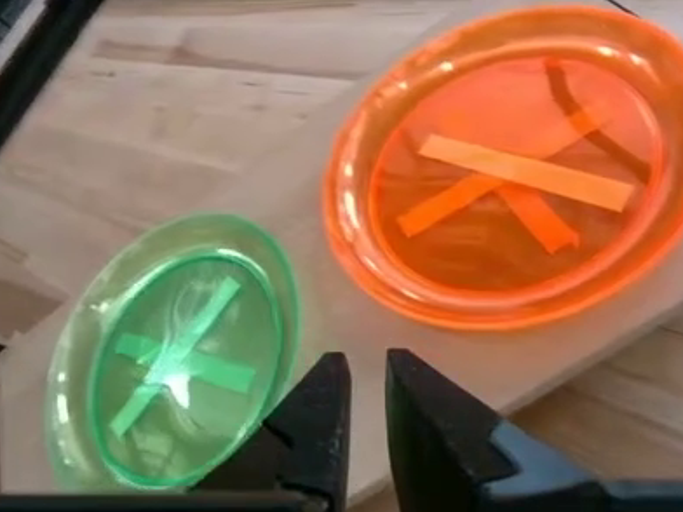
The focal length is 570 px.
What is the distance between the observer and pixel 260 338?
0.898ft

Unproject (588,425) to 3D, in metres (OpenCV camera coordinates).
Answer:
(0.101, 0.070, 0.235)

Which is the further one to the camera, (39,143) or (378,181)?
(39,143)

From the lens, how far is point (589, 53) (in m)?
0.25

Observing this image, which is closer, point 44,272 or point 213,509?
point 213,509

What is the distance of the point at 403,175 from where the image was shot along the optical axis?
0.28 metres

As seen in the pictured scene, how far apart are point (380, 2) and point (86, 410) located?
341 millimetres

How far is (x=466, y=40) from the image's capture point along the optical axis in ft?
0.93

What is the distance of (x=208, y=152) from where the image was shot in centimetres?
43.5

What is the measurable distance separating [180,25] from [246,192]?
301 millimetres

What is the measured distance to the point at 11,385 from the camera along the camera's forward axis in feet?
1.10

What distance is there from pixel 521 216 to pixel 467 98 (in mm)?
73

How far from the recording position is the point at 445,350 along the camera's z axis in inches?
9.00

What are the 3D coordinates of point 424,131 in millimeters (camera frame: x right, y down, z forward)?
(40, -61, 281)

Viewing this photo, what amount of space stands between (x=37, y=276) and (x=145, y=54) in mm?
238

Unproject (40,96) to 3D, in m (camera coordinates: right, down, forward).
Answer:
(-0.331, -0.175, 0.611)

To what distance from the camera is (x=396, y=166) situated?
0.917 ft

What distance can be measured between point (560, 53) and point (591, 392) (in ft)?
0.49

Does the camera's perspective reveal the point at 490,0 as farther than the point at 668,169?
Yes

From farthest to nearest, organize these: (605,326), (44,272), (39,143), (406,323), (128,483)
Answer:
1. (39,143)
2. (44,272)
3. (128,483)
4. (406,323)
5. (605,326)

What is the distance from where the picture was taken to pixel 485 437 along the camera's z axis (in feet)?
0.23

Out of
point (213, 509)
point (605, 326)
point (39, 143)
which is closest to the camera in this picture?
point (213, 509)

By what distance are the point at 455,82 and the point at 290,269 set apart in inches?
4.84
